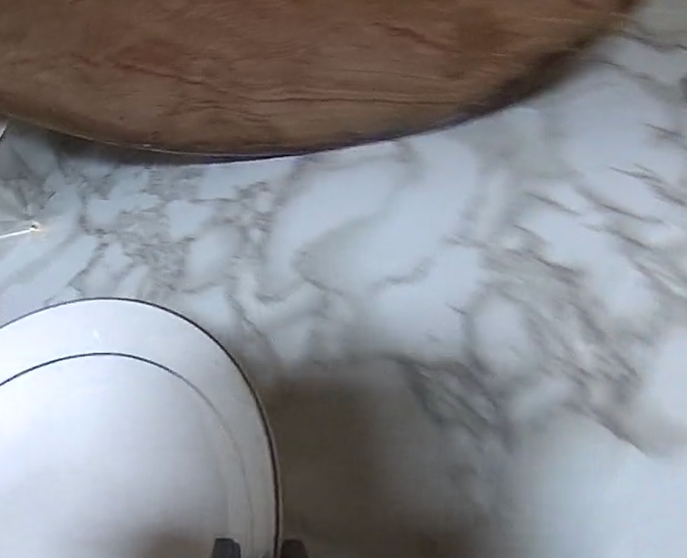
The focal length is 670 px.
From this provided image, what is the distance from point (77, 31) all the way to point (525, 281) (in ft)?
0.676

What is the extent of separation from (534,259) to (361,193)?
8.3 cm

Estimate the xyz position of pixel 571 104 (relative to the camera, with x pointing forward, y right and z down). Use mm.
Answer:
(293, 105, -82)

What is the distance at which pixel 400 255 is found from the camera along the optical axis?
26.8 centimetres

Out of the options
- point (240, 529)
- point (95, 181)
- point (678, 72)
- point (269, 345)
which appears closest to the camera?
point (240, 529)

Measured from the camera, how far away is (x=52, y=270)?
33.2cm

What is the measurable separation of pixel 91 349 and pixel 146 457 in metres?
0.038

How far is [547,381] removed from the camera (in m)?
0.217

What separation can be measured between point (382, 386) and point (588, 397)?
0.235 ft

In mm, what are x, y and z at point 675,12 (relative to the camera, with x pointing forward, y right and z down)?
(313, 180, -149)

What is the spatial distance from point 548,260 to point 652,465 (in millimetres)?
86

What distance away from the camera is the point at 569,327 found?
228mm

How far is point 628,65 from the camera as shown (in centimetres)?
29.9

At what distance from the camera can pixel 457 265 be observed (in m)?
0.256

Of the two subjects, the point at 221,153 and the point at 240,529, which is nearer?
the point at 240,529

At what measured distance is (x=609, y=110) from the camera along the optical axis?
0.932 ft

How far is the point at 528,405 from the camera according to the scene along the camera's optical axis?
8.44 inches

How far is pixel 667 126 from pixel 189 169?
23.4 centimetres

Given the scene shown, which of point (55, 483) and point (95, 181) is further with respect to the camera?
point (95, 181)

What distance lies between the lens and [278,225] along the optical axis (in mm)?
298

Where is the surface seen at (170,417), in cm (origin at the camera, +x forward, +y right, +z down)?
(17.3, -4.6, 3.7)

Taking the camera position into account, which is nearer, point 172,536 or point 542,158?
point 172,536

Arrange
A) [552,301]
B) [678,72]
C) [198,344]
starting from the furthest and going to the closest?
1. [678,72]
2. [552,301]
3. [198,344]
